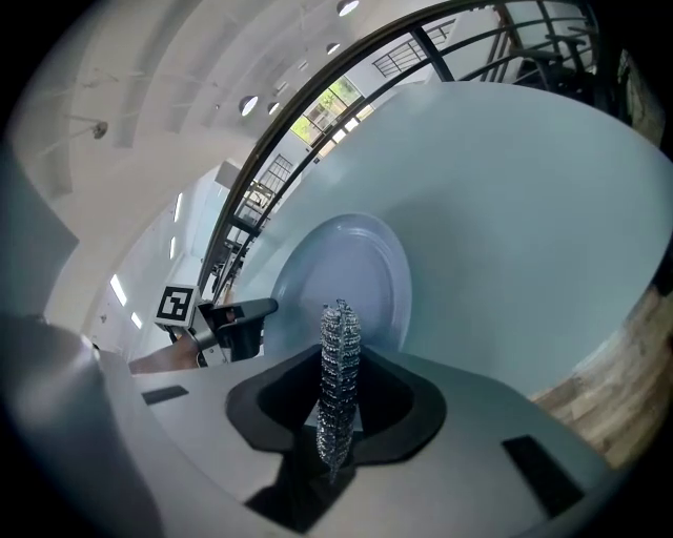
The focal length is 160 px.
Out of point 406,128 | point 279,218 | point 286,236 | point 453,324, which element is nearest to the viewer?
point 453,324

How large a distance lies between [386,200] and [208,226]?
7006 mm

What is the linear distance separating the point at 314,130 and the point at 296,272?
711.5 centimetres

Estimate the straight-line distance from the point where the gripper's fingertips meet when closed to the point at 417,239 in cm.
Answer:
13.8

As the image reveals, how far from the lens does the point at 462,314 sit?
108mm

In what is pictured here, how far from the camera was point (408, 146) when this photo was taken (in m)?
0.244

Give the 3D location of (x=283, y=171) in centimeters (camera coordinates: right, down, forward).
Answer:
(-207.7, -345.6, 512.5)

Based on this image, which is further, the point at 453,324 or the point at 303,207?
the point at 303,207

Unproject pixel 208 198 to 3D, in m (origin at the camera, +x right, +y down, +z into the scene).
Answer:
(-4.436, -2.308, 4.214)

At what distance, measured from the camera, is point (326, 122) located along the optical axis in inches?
191.89

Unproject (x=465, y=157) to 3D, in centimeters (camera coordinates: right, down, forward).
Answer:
(16.5, -14.4, 15.2)

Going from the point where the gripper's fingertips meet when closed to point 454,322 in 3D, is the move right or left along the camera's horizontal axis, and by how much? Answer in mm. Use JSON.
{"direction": "right", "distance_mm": 100}

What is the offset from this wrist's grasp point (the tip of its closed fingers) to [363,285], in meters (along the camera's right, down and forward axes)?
(0.031, -0.033, 0.058)

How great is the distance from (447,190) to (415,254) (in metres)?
0.091

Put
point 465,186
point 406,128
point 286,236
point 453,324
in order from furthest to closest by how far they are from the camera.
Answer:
point 286,236
point 406,128
point 465,186
point 453,324

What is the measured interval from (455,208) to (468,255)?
5.9 cm

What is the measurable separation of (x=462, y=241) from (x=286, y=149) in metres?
7.104

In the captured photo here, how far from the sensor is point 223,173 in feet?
12.613

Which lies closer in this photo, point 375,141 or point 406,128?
point 406,128

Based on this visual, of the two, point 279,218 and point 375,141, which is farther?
point 279,218

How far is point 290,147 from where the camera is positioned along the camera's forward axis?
515.3 cm

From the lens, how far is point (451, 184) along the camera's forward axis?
0.512 feet

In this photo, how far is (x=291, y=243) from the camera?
436mm

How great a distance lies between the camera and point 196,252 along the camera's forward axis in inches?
215.23

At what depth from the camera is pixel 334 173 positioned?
0.428 metres

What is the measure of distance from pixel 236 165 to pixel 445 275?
566.2 cm
